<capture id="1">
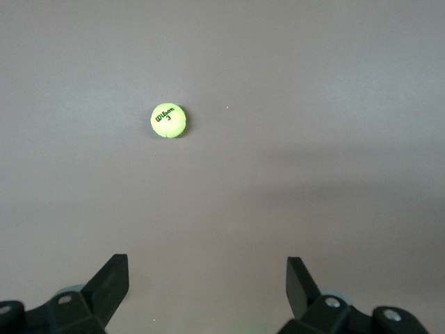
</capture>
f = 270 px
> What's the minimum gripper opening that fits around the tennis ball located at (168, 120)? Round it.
7 centimeters
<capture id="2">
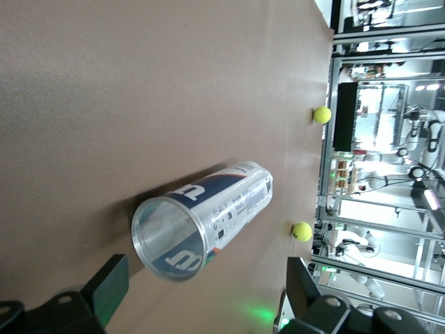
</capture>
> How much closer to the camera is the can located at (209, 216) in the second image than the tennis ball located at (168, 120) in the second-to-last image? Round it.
28 centimeters
